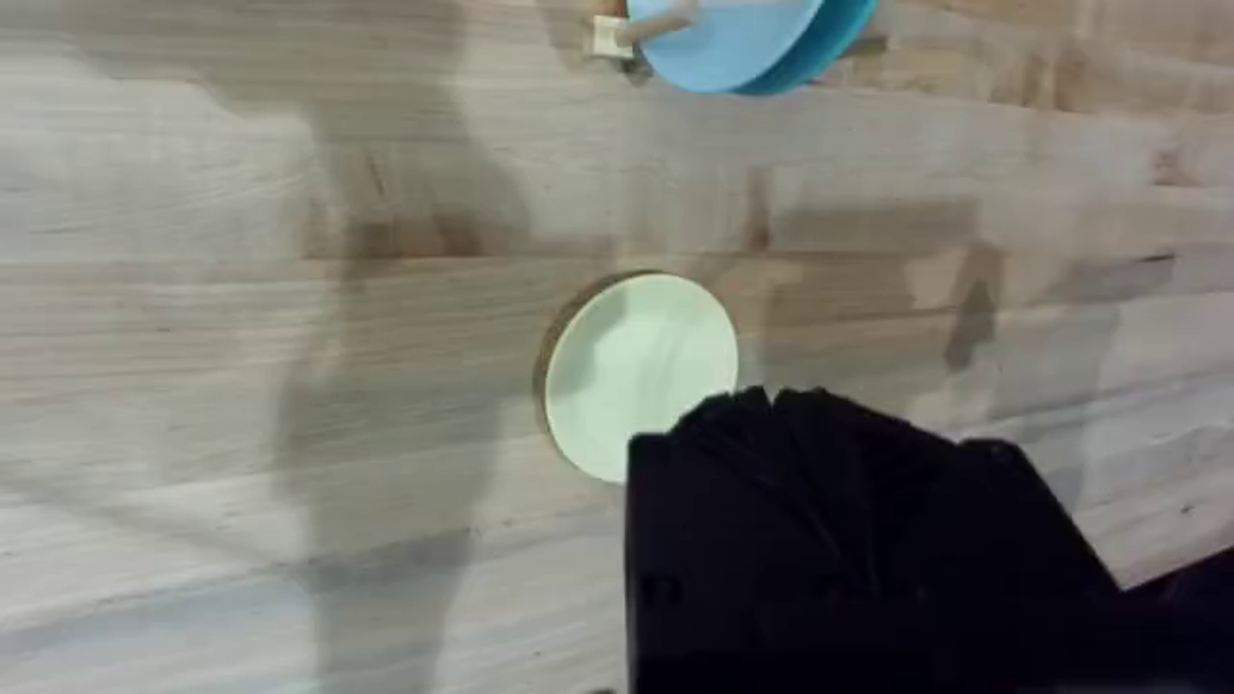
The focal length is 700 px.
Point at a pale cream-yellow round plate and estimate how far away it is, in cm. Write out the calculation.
Location: (644, 349)
Edge pixels: (554, 434), (714, 298)
Size in the image = sqrt((714 - 554)^2 + (434 - 298)^2) = 210 px
True size: about 11.2 cm
Depth = focal length * true size / size in the image = 700 * 11.2 / 210 = 37.3 cm
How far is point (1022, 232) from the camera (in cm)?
49.2
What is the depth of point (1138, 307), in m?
0.587
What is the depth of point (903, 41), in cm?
39.7
